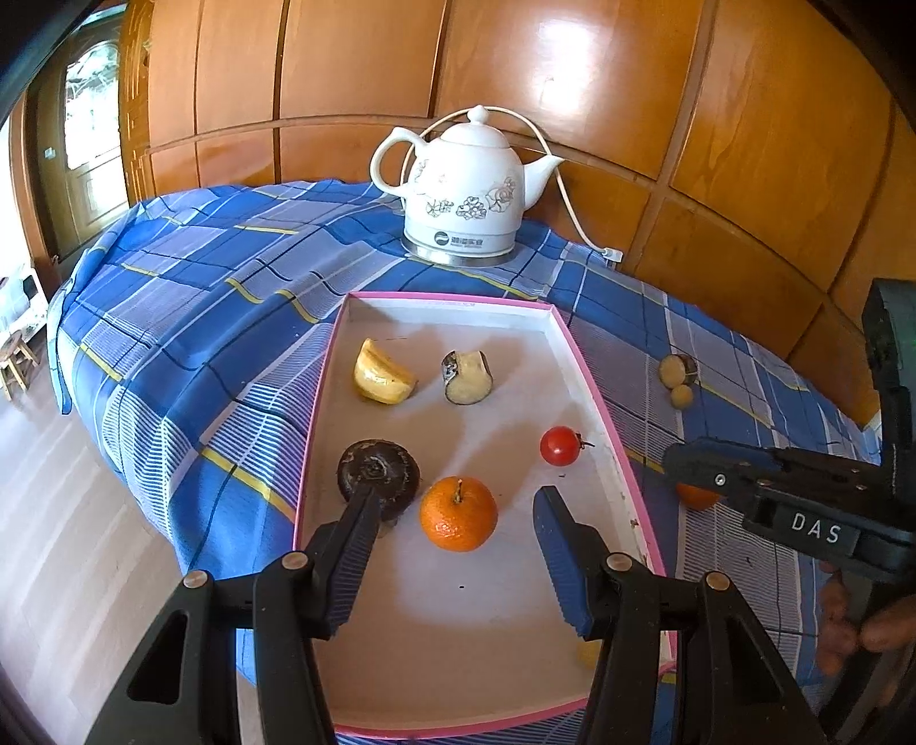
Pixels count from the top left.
Q1. If this photo were rotated 90 degrees clockwise, would the tomato at <561, 446> be below or above the dark brown fruit at <383, 466>?
A1. below

Q2. In the camera's image, would moving the tomato at <561, 446> straight to the right head it toward the dark brown fruit at <383, 466>?
A2. no

